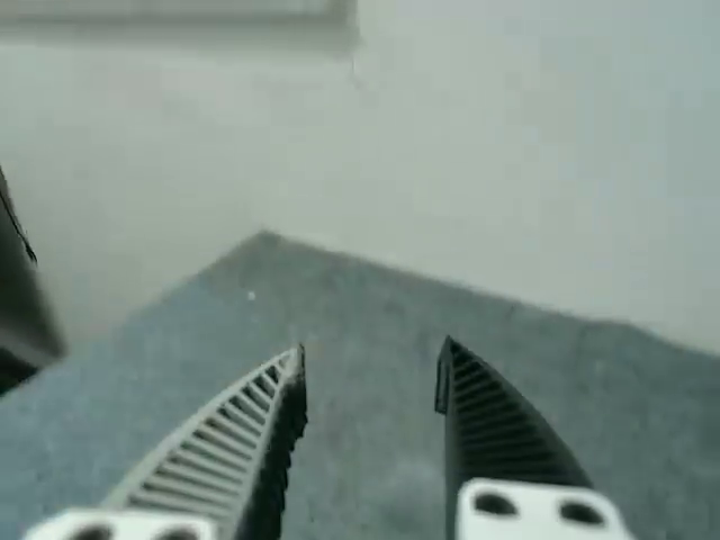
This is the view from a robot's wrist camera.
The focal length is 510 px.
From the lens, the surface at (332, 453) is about 0.316 m away.
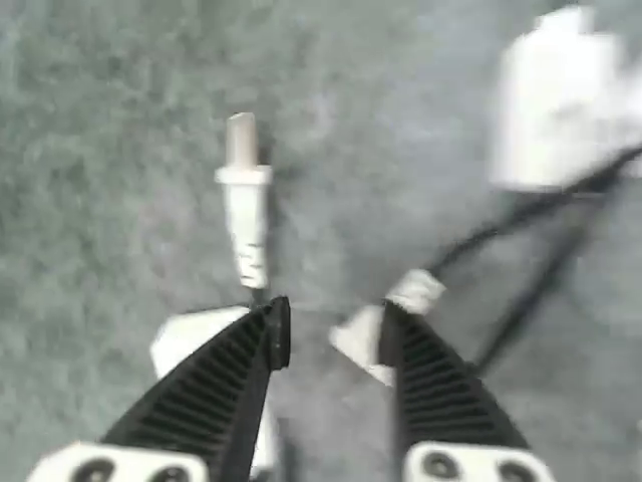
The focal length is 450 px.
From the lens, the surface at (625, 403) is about 0.174 m away.
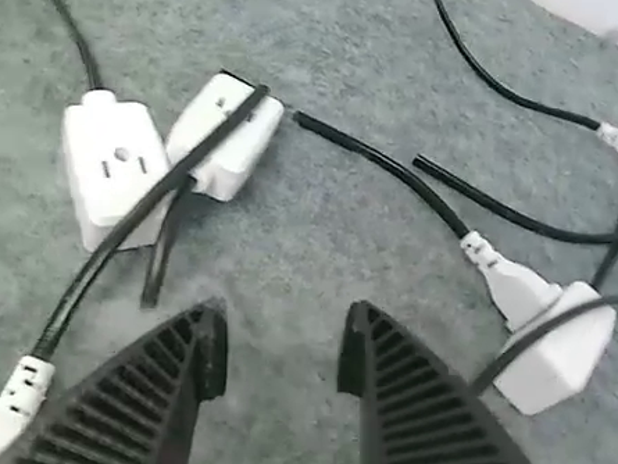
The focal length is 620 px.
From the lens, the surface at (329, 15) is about 0.319 m away.
